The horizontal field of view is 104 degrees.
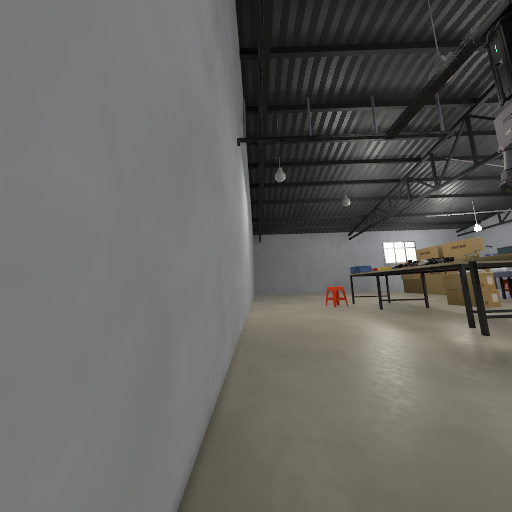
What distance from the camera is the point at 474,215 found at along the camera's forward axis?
1014.9 cm

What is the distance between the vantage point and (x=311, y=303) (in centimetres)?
546.3

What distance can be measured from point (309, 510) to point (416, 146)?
835.0cm

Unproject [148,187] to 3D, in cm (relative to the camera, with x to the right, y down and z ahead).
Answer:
(-22.1, -14.1, 40.9)

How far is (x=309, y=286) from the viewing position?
1121.4cm

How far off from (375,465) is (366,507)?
143mm

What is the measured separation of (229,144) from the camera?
5.859 feet

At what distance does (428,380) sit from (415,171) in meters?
8.480

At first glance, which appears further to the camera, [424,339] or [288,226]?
[288,226]

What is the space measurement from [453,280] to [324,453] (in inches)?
210.93

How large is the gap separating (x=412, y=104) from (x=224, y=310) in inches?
113.33

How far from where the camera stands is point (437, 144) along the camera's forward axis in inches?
227.72

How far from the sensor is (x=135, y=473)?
0.340 metres

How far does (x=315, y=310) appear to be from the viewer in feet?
13.269

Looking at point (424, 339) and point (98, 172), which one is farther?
point (424, 339)

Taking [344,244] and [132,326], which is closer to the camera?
[132,326]

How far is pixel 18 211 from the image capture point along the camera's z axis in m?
0.184

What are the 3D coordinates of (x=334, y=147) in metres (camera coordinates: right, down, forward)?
(2.376, -3.284, 6.029)

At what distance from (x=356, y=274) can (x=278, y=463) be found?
15.309 ft

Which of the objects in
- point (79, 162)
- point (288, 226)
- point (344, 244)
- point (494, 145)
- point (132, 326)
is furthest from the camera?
point (344, 244)

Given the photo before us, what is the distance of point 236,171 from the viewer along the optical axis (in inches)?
94.05

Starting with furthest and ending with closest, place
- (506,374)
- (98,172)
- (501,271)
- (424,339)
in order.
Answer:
1. (501,271)
2. (424,339)
3. (506,374)
4. (98,172)

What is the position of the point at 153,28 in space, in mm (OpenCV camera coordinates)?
(-232, -515, 451)
